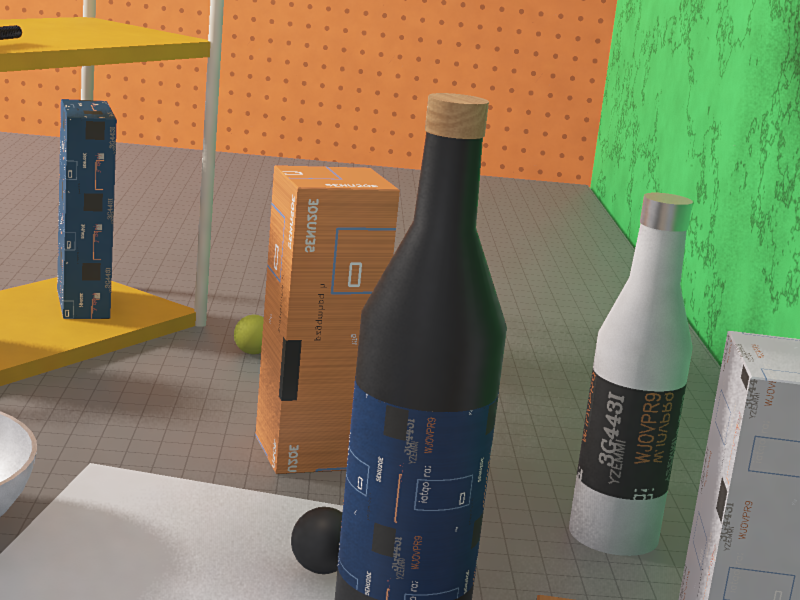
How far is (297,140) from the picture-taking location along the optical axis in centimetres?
308.8

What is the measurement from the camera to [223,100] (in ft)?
10.159

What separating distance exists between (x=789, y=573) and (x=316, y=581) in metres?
0.290

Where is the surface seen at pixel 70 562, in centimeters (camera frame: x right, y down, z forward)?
(-19.4, 15.5, 77.3)

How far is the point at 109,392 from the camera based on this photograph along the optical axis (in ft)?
3.361

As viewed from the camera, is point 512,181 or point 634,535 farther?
point 512,181

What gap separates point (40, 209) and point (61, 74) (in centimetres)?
174.2

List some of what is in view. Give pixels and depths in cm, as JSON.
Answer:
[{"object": "bottle", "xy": [426, 386], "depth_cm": 65.0}, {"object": "ball", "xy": [249, 334], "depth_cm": 111.6}]

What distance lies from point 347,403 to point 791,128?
46.8cm

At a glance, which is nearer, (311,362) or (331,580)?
(331,580)

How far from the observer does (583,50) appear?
2.899m

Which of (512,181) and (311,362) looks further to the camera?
(512,181)

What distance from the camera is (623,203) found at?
1732mm

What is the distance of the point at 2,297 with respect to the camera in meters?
1.174

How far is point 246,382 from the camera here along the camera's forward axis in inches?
42.22

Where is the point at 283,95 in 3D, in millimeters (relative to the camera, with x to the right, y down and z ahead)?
(-272, -478, 3064)

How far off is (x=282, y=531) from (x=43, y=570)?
151 mm

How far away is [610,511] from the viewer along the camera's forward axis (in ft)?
2.764
